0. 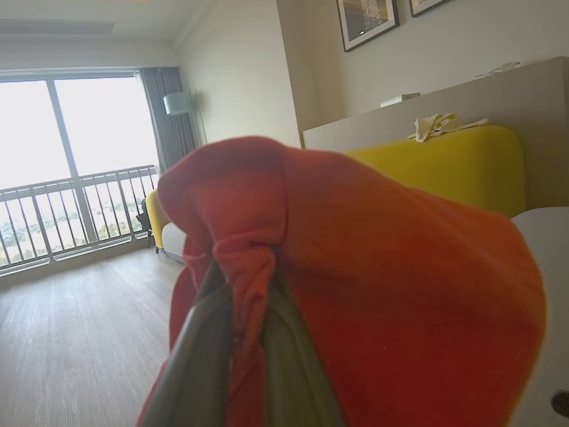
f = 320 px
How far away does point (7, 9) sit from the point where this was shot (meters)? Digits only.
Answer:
2.21
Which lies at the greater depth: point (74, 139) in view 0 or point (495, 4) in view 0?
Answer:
point (74, 139) in view 0
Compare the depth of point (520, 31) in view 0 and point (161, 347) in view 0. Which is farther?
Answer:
point (520, 31) in view 0
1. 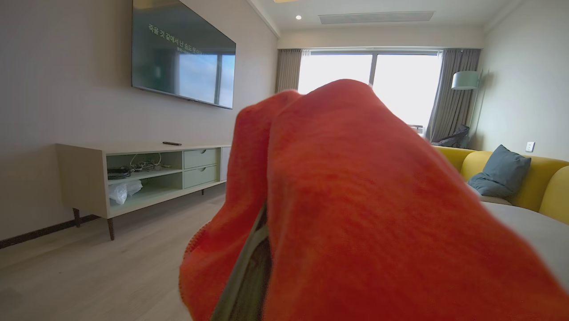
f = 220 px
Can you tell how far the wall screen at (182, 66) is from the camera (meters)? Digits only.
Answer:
1.79
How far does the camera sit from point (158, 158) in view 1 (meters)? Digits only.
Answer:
1.54
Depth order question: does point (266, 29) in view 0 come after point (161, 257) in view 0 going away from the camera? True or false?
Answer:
false
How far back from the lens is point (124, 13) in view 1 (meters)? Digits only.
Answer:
1.39
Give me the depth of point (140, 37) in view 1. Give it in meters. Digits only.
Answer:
1.45
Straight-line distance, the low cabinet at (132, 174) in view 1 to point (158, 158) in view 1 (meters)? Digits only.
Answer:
0.22
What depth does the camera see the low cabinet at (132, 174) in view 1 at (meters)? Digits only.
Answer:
1.35
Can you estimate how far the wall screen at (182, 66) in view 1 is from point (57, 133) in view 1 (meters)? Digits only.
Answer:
0.97
